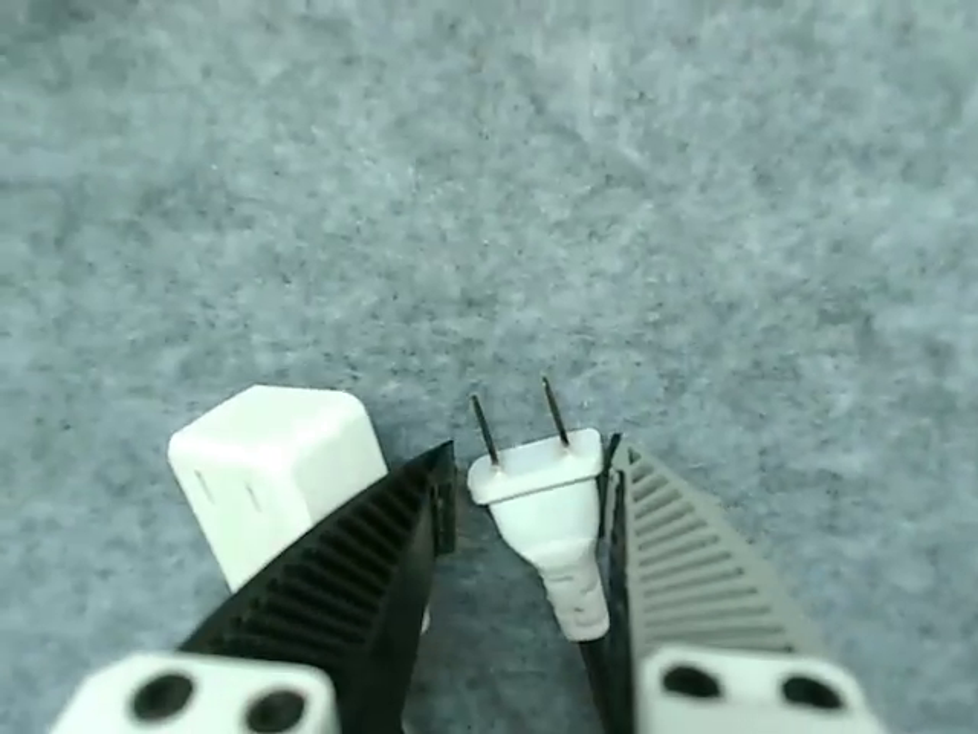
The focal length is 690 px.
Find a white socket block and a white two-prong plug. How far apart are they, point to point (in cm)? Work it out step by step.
White socket block: at (272, 464), depth ≈ 10.4 cm
White two-prong plug: at (543, 502), depth ≈ 11.9 cm
Difference across the image ≈ 4.3 cm
Depth difference = 11.9 - 10.4 = 1.5 cm
Total distance = √(difference across the image² + depth difference²) = √(4.3² + 1.5²) = 4.6 cm
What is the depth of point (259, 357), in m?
0.123
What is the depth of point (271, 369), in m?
0.124
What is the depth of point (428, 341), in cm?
12.2
